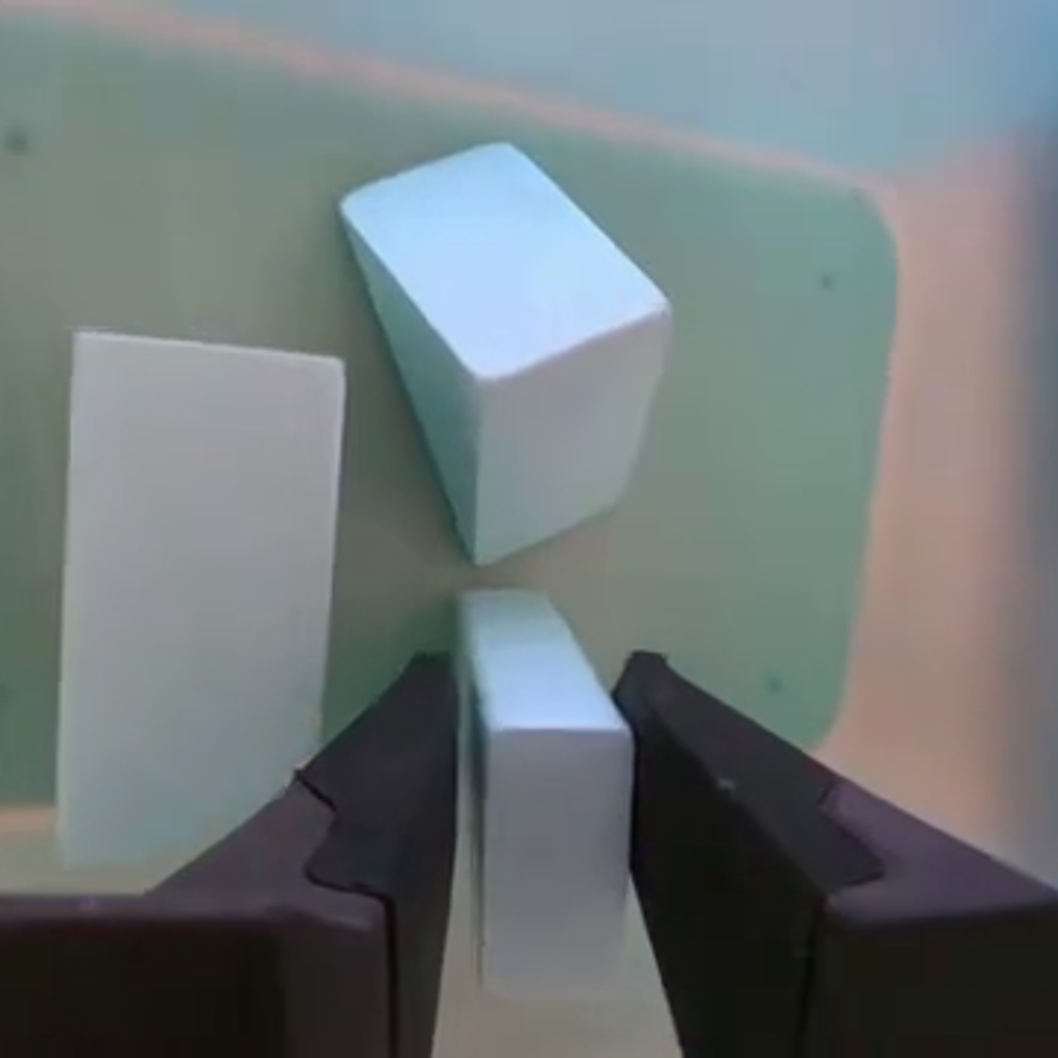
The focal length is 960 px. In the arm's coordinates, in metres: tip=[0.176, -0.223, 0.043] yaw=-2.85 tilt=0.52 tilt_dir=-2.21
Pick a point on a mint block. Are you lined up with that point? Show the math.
Mint block: at (545, 771)
Where the gripper would land: (522, 704)
Error right in the image ≈ -0.009 m, after correcting for the viewing angle (in raw pixels, the point is right of the landing spot)
Error up in the image ≈ -0.002 m
Image right, in the arm's axes = (cos(yaw), sin(yaw)) = (cos(-2.85), sin(-2.85)) = (-0.958, -0.287)
Image up, in the arm's axes = (-sin(yaw), cos(yaw)) = (0.287, -0.958)
Move = error right × image right + error up × image up = -0.009 × (-0.958, -0.287) + (-0.002) × (0.287, -0.958) = (0.008, 0.004) m
Target = tip + move = (0.176, -0.223) + (0.008, 0.004) = (0.184, -0.219) m
Length of the move = √(0.008² + 0.004²) = 0.009 m
Lined up (within 0.02 m)? 0.009 < 0.02, so yes
